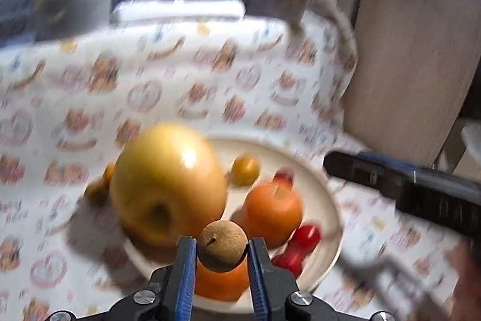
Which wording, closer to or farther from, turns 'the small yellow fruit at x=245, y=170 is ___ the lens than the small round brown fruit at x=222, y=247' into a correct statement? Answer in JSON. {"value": "farther from"}
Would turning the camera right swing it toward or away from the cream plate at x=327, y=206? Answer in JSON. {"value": "toward"}
